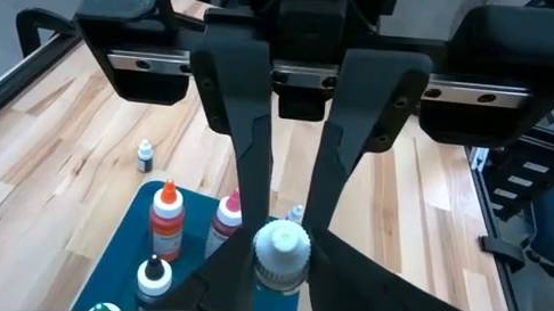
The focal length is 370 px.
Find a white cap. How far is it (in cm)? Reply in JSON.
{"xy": [282, 240], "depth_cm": 9.1}
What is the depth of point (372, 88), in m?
0.124
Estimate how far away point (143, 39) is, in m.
0.158
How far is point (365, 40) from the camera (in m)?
0.141
